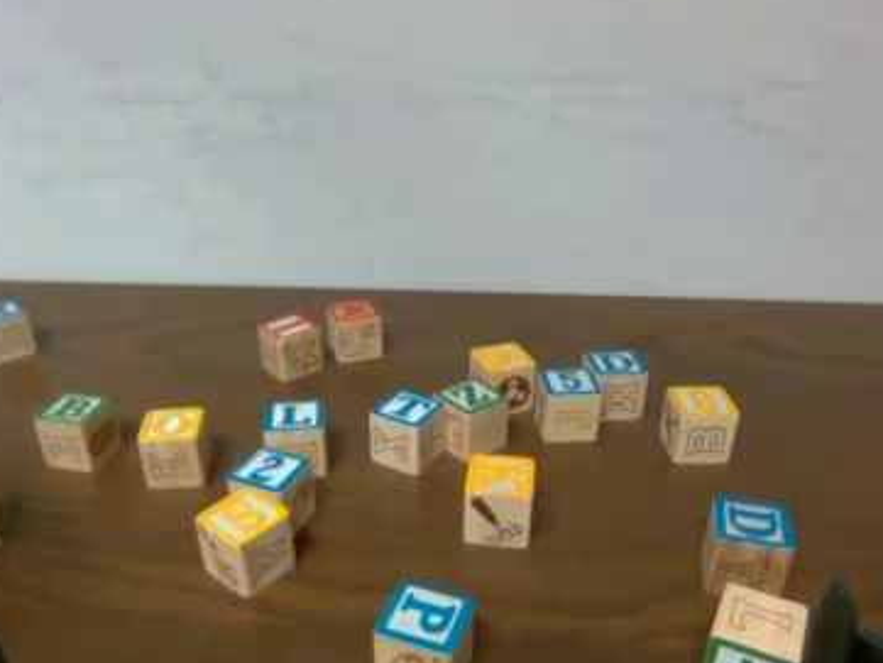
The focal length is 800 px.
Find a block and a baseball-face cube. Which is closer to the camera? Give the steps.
Block: pixel (421, 642), depth ≈ 27.6 cm
Baseball-face cube: pixel (243, 524), depth ≈ 33.2 cm
Compare the depths: 27.6 < 33.2
Answer: block
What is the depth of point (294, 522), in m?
0.368
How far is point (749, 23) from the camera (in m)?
0.508
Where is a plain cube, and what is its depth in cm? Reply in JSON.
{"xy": [747, 544], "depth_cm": 31.9}
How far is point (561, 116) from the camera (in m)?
0.547
